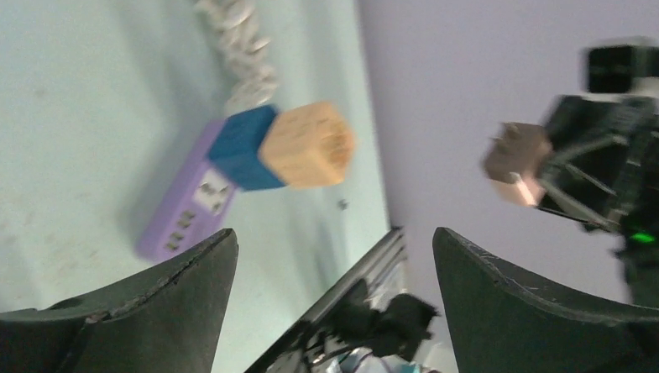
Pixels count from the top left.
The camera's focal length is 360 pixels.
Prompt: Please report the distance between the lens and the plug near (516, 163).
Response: The plug near (516, 163) lies at roughly 22.8 centimetres from the camera.

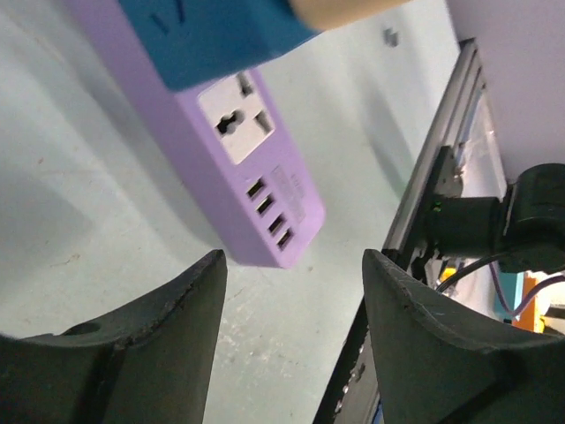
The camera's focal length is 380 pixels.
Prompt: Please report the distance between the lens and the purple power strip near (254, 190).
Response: The purple power strip near (254, 190) lies at roughly 18.2 centimetres from the camera.

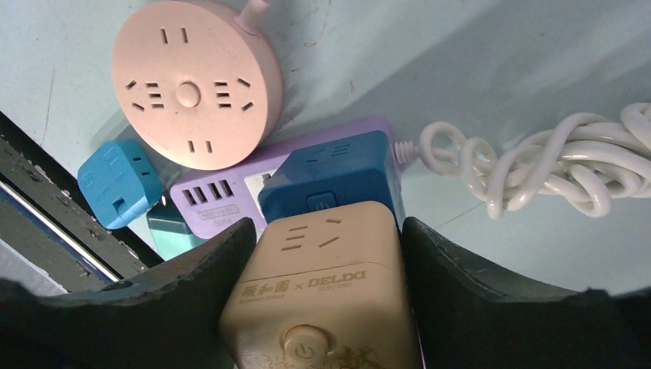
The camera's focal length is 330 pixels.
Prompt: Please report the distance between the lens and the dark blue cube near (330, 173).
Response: The dark blue cube near (330, 173) lies at roughly 14.0 centimetres from the camera.

